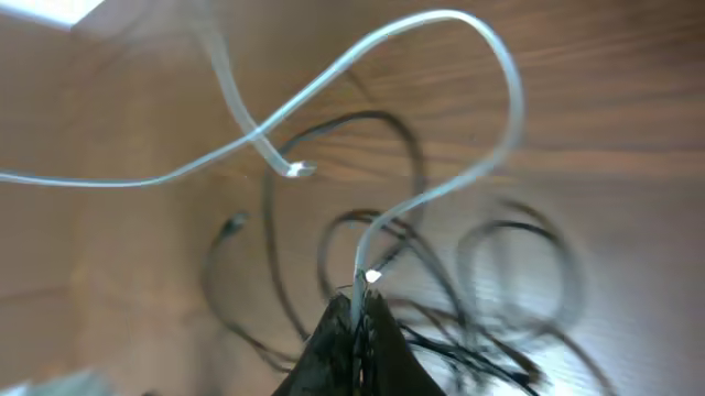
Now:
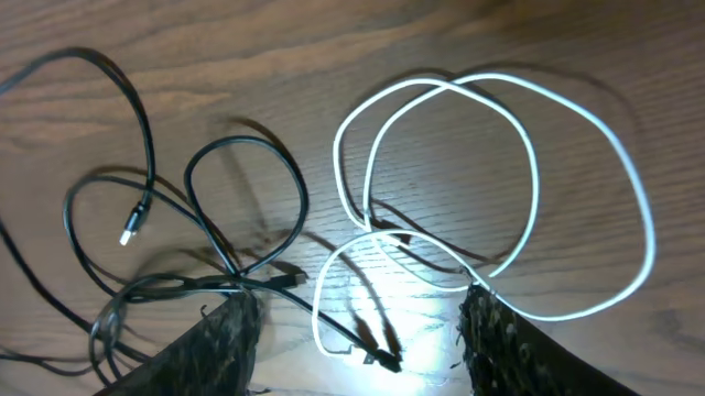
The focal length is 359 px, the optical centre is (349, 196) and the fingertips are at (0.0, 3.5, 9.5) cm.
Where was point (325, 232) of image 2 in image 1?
[584, 341]
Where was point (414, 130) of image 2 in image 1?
out of view
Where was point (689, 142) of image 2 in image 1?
out of view
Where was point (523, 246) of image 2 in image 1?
out of view
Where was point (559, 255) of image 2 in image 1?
out of view
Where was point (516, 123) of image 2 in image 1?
out of view
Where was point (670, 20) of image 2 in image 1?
out of view
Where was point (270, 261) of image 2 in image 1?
[506, 347]
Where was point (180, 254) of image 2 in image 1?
[412, 307]
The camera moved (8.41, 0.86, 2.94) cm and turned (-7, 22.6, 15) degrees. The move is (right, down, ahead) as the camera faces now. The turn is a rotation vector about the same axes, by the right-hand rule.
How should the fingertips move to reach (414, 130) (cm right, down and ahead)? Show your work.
Match in image 1: out of view, so can't triangulate
Depth by eye ≈ 21.8 cm
Right of the camera = (x - centre x) × depth / focal length = (414 - 349) × 21.8 / 359 = 3.9 cm
Down from the camera = (y - centre y) × depth / focal length = (130 - 196) × 21.8 / 359 = -4.0 cm
Offset = (right, down, depth) - fingertips = (3.9, -4.0, 21.8) - (0.0, 3.5, 9.5) = (3.9, -7.5, 12.3) cm
Between the fingers? no
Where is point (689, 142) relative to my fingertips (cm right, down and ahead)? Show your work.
Match in image 1: out of view, so can't triangulate
Depth by eye ≈ 18.7 cm
Right of the camera ≈ 17.9 cm
Down from the camera ≈ -2.8 cm
Offset = (right, down, depth) - fingertips = (17.9, -2.8, 18.7) - (0.0, 3.5, 9.5) = (17.9, -6.3, 9.2) cm
Between the fingers? no
